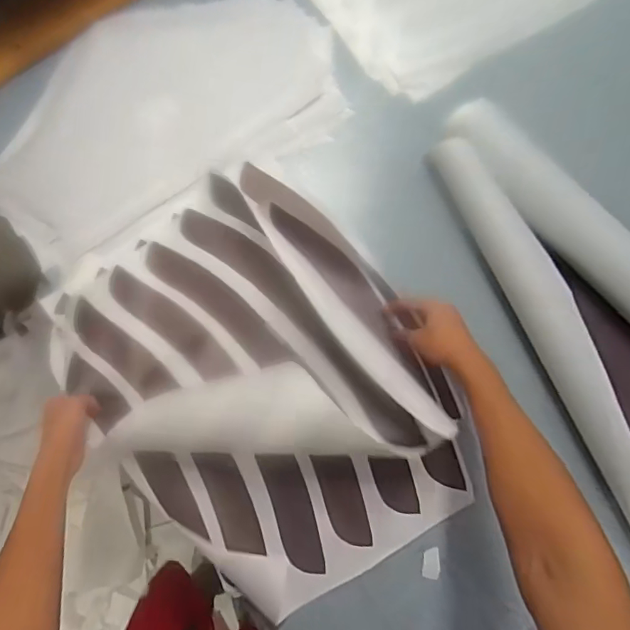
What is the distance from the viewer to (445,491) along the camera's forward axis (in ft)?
2.104

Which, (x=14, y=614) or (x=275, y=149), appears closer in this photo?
(x=14, y=614)

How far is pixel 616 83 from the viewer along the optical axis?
108.8 cm

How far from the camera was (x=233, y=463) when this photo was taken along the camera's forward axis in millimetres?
624

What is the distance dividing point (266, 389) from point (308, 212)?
0.284m

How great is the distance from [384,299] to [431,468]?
22.5cm

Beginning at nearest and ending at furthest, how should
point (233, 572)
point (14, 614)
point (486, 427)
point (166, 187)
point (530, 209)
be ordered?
point (14, 614) → point (486, 427) → point (233, 572) → point (166, 187) → point (530, 209)

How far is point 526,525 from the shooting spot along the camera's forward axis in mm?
409

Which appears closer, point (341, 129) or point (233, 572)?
point (233, 572)

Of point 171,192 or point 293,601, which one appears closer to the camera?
point 293,601

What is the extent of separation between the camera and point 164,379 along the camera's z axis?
62.1 cm

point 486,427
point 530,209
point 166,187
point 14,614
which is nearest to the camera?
point 14,614

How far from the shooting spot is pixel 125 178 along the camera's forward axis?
2.175ft

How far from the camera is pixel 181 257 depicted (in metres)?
0.660

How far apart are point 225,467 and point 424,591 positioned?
287mm

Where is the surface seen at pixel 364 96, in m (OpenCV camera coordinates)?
(0.072, -0.362, 0.763)

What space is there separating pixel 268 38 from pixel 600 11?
808 millimetres

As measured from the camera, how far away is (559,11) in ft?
2.702

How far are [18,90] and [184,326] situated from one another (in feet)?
1.827

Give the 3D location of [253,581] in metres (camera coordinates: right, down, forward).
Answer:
(-0.086, 0.333, 0.611)

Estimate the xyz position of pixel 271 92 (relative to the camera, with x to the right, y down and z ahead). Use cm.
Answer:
(-7.7, -36.6, 73.5)

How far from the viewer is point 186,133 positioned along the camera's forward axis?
69.0 cm

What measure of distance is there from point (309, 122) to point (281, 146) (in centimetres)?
6.3
